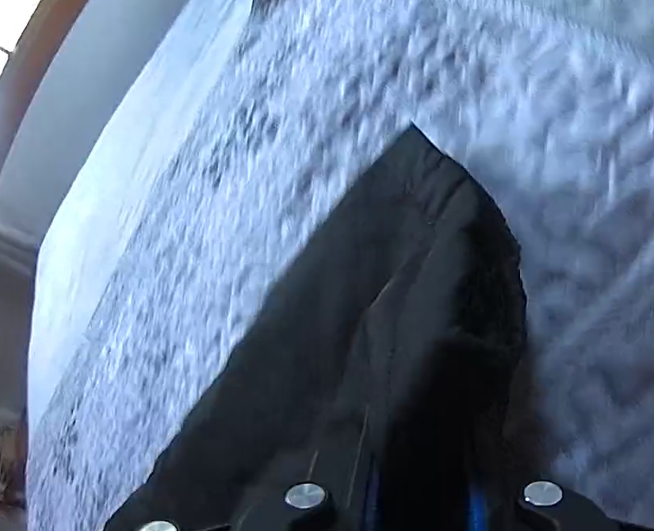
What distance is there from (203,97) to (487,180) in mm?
601

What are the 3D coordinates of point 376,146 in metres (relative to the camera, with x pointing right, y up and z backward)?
(0.028, 0.069, -0.276)

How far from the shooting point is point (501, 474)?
0.261 ft

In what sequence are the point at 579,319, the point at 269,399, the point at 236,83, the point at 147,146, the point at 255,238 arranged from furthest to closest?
the point at 147,146 > the point at 236,83 > the point at 255,238 > the point at 269,399 > the point at 579,319

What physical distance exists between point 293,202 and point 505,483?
270 millimetres

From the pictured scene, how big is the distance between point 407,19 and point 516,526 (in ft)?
1.054

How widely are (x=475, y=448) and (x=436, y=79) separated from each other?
22.4 centimetres

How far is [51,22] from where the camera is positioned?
1.597 m

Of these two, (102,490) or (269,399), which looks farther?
(102,490)

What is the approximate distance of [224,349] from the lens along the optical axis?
12.81 inches

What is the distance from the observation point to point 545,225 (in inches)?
7.09

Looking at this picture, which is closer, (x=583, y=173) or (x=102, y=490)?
(x=583, y=173)

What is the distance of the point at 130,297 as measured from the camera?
0.607 meters

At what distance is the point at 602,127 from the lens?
0.567ft

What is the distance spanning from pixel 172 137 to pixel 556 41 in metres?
0.674

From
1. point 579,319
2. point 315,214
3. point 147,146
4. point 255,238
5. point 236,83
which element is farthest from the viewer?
point 147,146

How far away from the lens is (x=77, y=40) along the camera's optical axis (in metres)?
1.658

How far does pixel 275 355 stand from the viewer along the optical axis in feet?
0.754

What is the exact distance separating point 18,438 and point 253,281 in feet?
9.080

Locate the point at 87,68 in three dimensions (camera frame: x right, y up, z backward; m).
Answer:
(-1.030, 0.800, -1.736)

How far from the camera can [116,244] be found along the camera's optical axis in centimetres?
82.0

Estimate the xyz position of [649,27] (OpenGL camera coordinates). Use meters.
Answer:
(0.142, 0.113, -0.167)

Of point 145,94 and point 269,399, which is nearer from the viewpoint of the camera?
point 269,399
